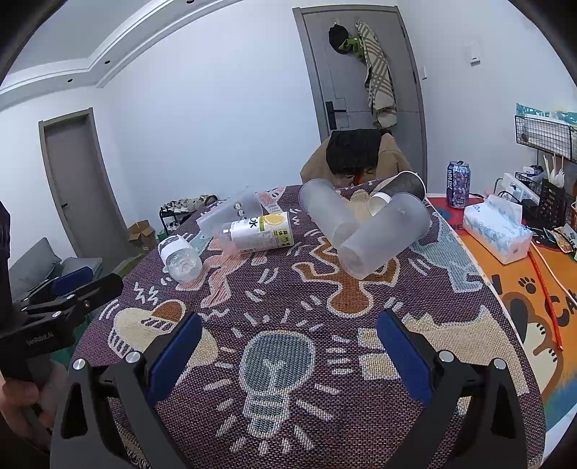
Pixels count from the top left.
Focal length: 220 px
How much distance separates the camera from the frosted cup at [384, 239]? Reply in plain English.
The frosted cup at [384, 239] is at a depth of 28.0 centimeters.
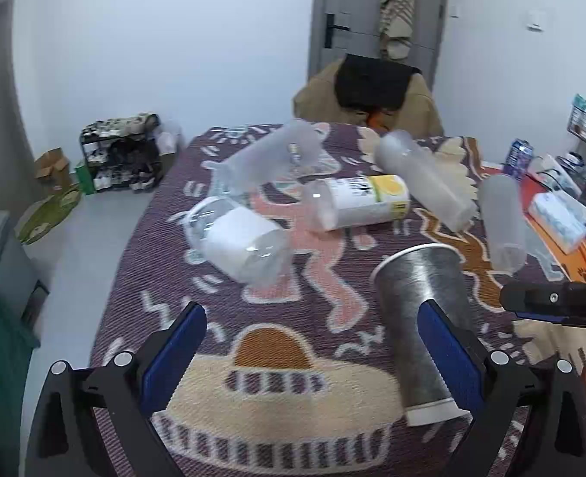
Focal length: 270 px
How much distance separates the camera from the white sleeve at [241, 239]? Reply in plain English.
The white sleeve at [241, 239] is at a depth of 23.9 centimeters.
